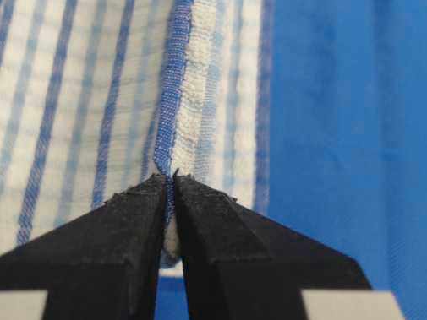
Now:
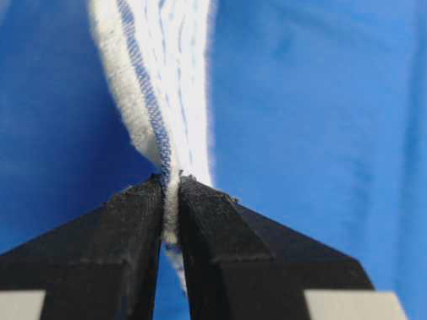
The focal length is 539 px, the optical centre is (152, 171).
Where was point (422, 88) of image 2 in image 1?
out of view
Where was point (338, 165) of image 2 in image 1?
[287, 20]
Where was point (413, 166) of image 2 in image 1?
[384, 11]
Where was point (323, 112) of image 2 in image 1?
out of view
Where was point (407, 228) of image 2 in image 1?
[386, 90]
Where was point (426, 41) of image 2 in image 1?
out of view
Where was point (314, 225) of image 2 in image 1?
[264, 102]
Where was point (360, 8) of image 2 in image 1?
out of view
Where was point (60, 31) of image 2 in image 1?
out of view
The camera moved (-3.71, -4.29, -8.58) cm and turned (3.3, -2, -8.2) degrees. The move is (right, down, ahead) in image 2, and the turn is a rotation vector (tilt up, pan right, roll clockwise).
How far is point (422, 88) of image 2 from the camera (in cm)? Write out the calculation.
Same point in image 1: out of view, so can't triangulate
Depth ≈ 36.8 cm
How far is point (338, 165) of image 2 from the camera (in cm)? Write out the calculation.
Same point in image 1: (287, 20)
Lens distortion: small
With the camera's turn undone = (287, 20) rotated by (-3.3, 2, 8.2) degrees = (323, 73)
Shift in y = 73 - 165 = -92 px
Pixels from centre = 73 - 171 = -98 px
Depth = (focal length * move down - pixels from centre * move ahead) / shift = (539 * (-4.29) - (-98) * (-8.58)) / (-92) = (-2312.31 - 840.84) / (-92) = -3153.15 / (-92) = 34.3 cm
